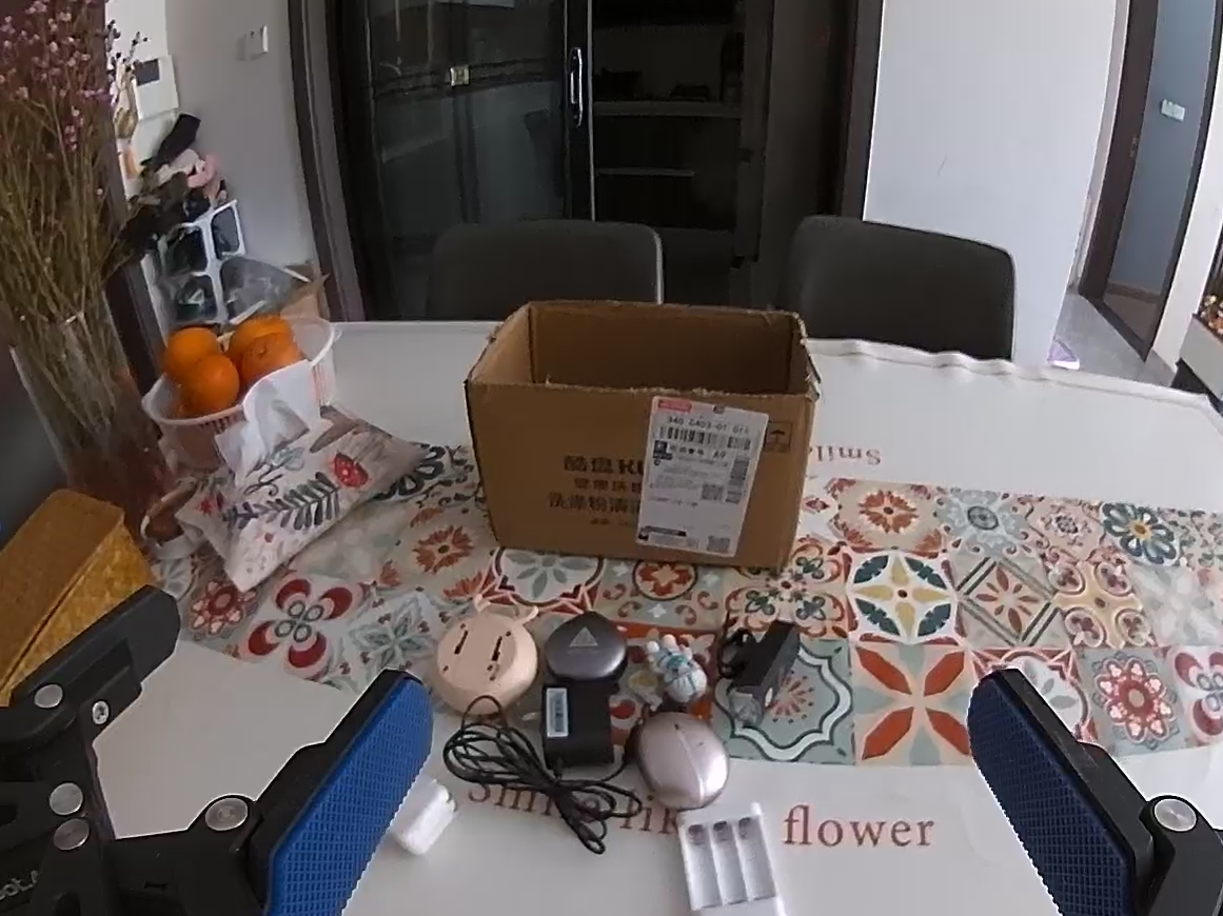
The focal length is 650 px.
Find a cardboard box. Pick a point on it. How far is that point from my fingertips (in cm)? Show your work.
Where the fingertips would meet: pixel (704, 668), depth ≈ 12.9 cm
Cardboard box: pixel (575, 498), depth ≈ 47.5 cm
Ahead = object depth - fingertip depth = 47.5 - 12.9 = 34.6 cm
Right of the fingertips ≈ -9.2 cm
Down from the fingertips ≈ -3.0 cm
Distance = sqrt(ahead^2 + right^2 + down^2) = sqrt(34.6^2 + (-9.2)^2 + (-3.0)^2) = 35.9 cm
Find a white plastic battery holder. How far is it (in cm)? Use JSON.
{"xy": [728, 850], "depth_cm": 32.4}
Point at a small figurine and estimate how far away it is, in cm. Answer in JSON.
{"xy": [681, 674], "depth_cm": 39.5}
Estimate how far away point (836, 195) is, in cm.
151.4
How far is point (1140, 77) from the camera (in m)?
2.53
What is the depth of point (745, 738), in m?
0.39
